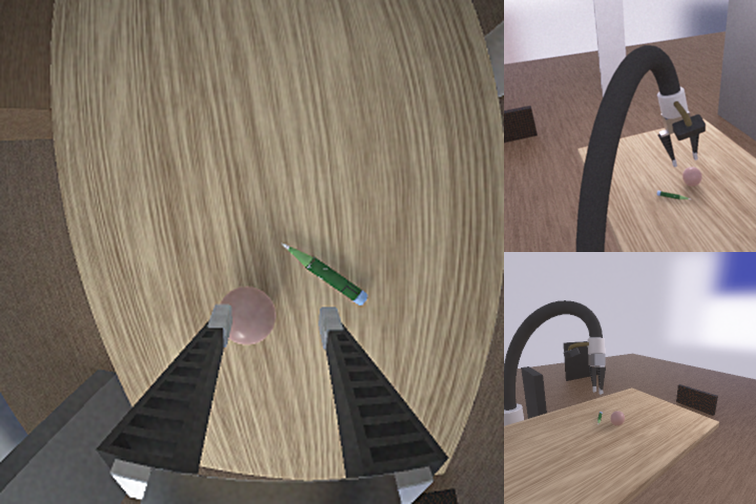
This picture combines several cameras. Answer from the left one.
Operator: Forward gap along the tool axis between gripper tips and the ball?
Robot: 8.1 cm
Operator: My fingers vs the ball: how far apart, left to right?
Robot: left 2.3 cm
